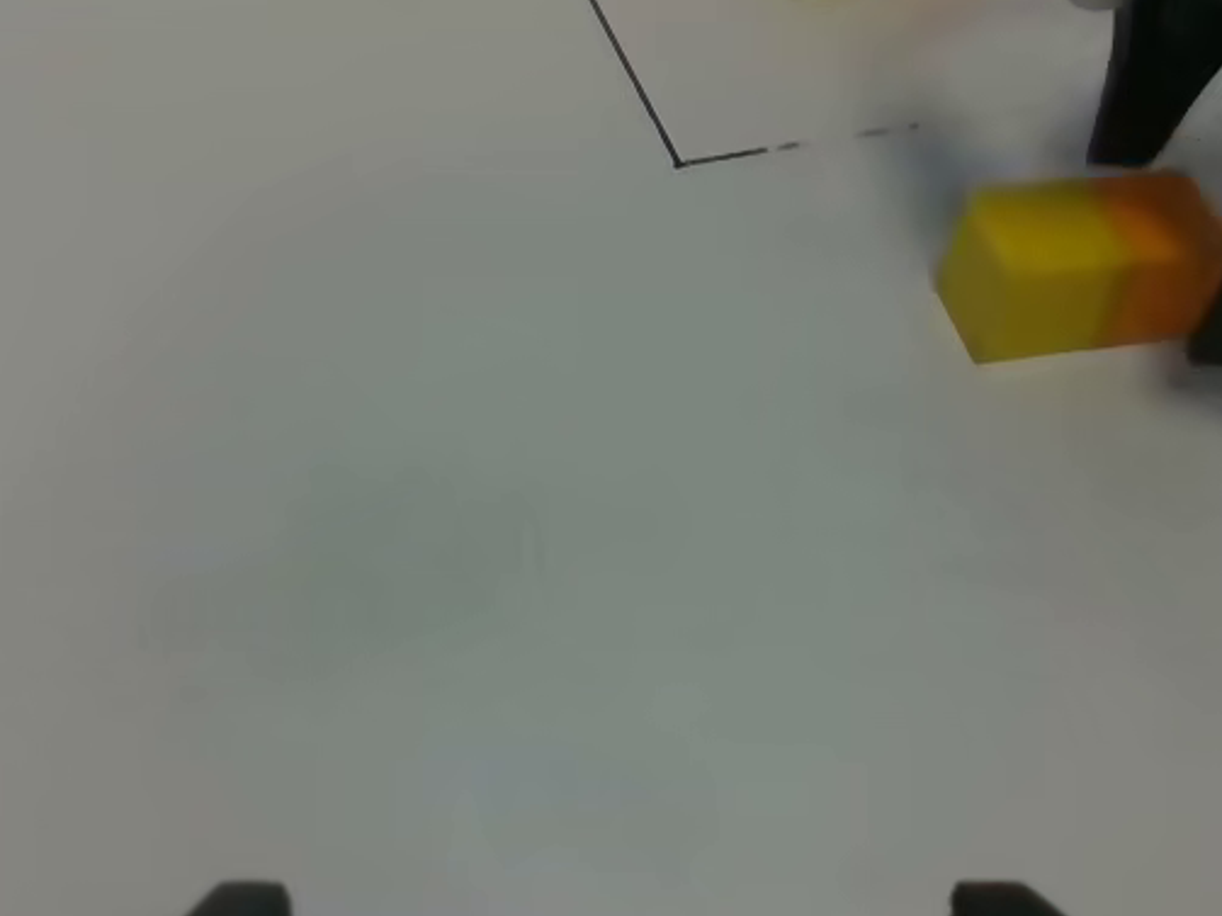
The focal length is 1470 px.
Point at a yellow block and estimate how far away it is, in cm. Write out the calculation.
Pixel: (1109, 261)
Edge pixels: (1075, 180), (1096, 346)
Span in the image = sqrt((1096 - 1075)**2 + (346 - 180)**2) = 167 px
Real span ~ 5.4 cm
Distance from the camera = focal length * real span / span in the image = 1470 * 5.4 / 167 = 47.5 cm
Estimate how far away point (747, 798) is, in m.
0.37
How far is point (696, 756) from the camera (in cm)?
38.0
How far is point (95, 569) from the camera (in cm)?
41.2
